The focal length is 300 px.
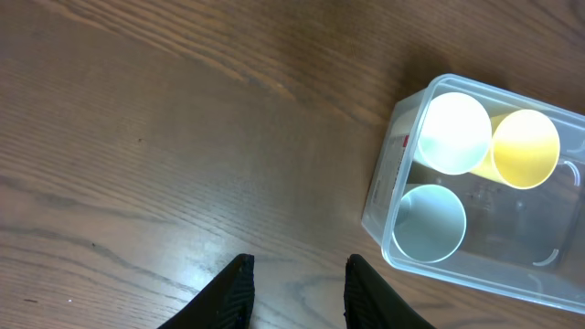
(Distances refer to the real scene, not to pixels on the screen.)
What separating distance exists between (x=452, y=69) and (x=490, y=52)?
0.186ft

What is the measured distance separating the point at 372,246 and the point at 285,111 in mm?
199

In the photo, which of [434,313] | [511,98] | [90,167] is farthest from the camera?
[434,313]

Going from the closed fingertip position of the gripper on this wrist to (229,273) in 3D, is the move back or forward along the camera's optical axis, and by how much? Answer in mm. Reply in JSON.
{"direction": "back", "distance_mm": 17}

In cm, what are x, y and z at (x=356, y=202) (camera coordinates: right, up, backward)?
(7.7, -4.6, -36.7)

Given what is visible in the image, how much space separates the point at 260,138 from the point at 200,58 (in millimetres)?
112

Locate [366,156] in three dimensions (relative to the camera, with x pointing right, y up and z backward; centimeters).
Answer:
(8.7, 1.0, -36.4)

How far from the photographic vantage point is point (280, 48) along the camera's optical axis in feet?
1.129

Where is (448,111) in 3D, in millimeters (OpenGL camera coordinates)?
(144, 50, -278)

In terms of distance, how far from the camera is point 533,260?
0.399 metres

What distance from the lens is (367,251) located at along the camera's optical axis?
37.3 cm

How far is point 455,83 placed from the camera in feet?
0.891

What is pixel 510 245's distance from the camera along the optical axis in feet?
1.290

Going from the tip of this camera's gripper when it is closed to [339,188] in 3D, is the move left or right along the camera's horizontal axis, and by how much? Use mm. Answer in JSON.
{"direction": "right", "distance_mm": 56}

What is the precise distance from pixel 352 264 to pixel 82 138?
35.4 centimetres

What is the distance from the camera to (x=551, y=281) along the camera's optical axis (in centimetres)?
40.6

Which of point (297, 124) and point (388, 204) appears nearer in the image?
point (388, 204)

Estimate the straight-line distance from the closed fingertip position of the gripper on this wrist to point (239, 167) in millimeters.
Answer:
262

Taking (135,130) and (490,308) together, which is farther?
(490,308)

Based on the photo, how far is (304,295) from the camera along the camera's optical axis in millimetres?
367

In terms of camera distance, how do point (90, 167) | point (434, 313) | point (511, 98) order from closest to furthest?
point (511, 98)
point (90, 167)
point (434, 313)

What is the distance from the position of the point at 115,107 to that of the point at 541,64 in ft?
1.728

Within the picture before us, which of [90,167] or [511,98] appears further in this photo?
[90,167]

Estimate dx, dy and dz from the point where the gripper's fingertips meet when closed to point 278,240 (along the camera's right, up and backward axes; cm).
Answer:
(-1.9, -5.8, -26.4)

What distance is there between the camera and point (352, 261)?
0.086m

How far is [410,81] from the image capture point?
364 millimetres

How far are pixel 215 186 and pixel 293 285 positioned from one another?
154 mm
